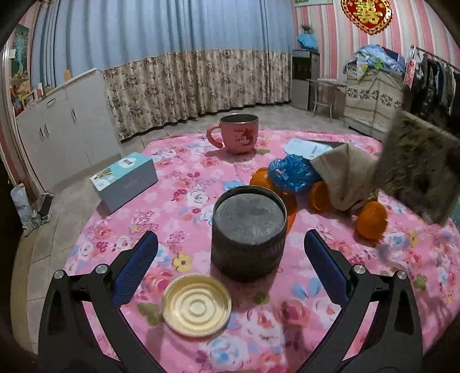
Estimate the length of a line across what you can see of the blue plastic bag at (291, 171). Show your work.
Actual span ≈ 4.8 cm
Endpoints: (283, 158), (303, 190)
Span in pixels = √((303 - 283)² + (190 - 158)²) = 38 px
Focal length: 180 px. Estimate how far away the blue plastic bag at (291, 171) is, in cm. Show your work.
Distance from the camera = focal length · actual span / span in pixels = 180 · 4.8 / 38 = 22.7 cm
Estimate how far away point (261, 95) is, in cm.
259.7
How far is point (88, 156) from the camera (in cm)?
126.6
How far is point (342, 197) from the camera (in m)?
0.197
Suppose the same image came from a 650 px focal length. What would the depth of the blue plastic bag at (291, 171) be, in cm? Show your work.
Distance from the camera = focal length · actual span / span in pixels = 650 · 4.8 / 38 = 82.1 cm
